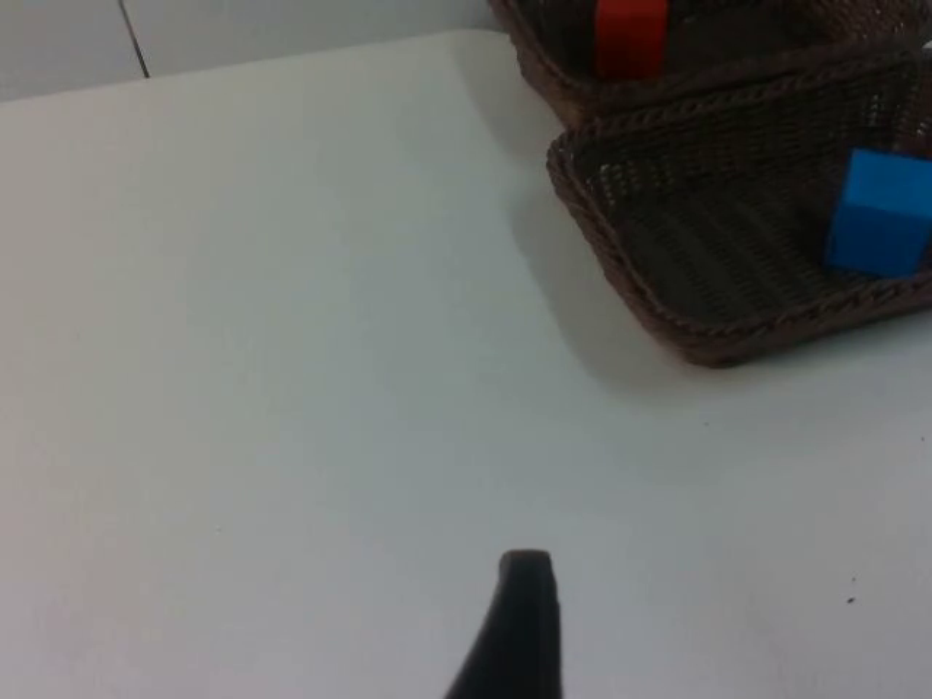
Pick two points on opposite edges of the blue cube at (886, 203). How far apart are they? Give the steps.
True span ~ 6.8 cm
Edge pixels: (872, 272), (896, 155)
Span in pixels = sqrt((896 - 872)**2 + (272 - 155)**2) = 119 px
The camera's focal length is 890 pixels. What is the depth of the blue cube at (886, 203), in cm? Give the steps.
Depth = focal length * true span / span in pixels = 890 * 6.8 / 119 = 50.9 cm
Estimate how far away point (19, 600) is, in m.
0.434
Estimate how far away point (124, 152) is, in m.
0.665
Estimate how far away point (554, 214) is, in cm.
60.2
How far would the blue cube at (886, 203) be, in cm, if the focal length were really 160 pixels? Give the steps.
Depth = focal length * true span / span in pixels = 160 * 6.8 / 119 = 9.1 cm
